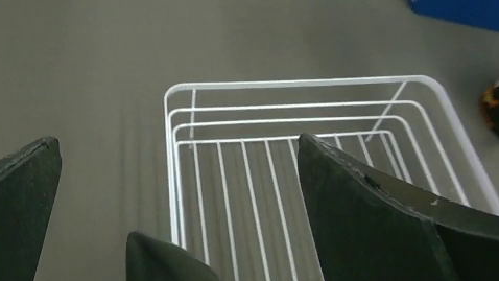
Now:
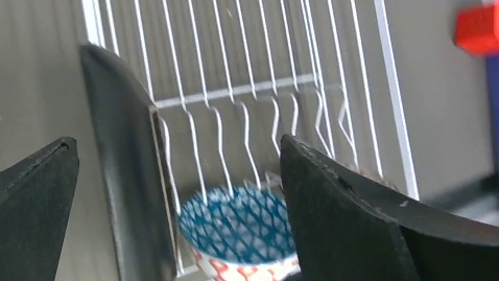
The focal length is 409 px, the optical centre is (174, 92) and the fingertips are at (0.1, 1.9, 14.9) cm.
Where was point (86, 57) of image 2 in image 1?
[131, 242]
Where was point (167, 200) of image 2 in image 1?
out of view
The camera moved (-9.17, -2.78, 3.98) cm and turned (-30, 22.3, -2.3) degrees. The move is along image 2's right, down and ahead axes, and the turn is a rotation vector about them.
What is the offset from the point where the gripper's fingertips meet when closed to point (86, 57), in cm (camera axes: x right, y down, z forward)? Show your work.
In image 1: (131, 242)
Lens distortion: small
Corrected for the turn = (131, 242) rotated by (30, -22.3, 2.3) degrees = (-45, 17)
Parallax in x = -45 - 86 = -131 px
Pixels from centre = -45 - 174 = -219 px
Depth = (focal length * move right - pixels from centre * move ahead) / parallax = (409 * (-9.17) - (-219) * 3.98) / (-131) = (-3750.53 - (-871.62)) / (-131) = -2878.91 / (-131) = 22.0 cm
Right of the camera = (x - centre x) * depth / focal length = (86 - 174) * 22.0 / 409 = -4.7 cm
Down from the camera = (y - centre y) * depth / focal length = (57 - 92) * 22.0 / 409 = -1.9 cm
From the fingertips = (right, down, depth) - fingertips = (-4.7, -1.9, 22.0) - (0.1, 1.9, 14.9) = (-4.8, -3.8, 7.1) cm
Between the fingers? no
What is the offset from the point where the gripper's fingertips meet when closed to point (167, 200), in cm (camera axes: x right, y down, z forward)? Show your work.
In image 1: out of view, so can't triangulate
Depth ~ 25.2 cm
Right of the camera = (x - centre x) * depth / focal length = (167 - 174) * 25.2 / 409 = -0.4 cm
Down from the camera = (y - centre y) * depth / focal length = (200 - 92) * 25.2 / 409 = 6.7 cm
From the fingertips = (right, down, depth) - fingertips = (-0.4, 6.7, 25.2) - (0.1, 1.9, 14.9) = (-0.5, 4.8, 10.3) cm
Between the fingers? no
